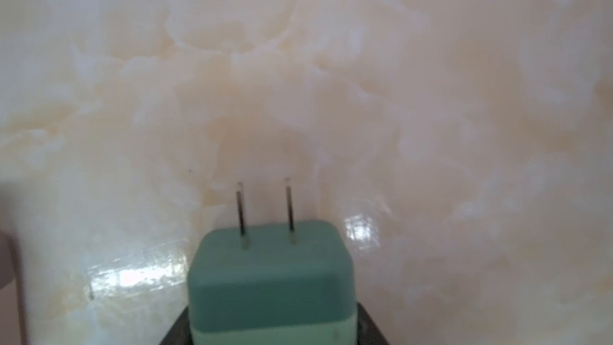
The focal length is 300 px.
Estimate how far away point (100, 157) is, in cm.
9.1
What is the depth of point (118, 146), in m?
0.09
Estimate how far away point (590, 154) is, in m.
0.09
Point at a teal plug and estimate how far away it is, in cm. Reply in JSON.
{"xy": [272, 300], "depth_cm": 6.9}
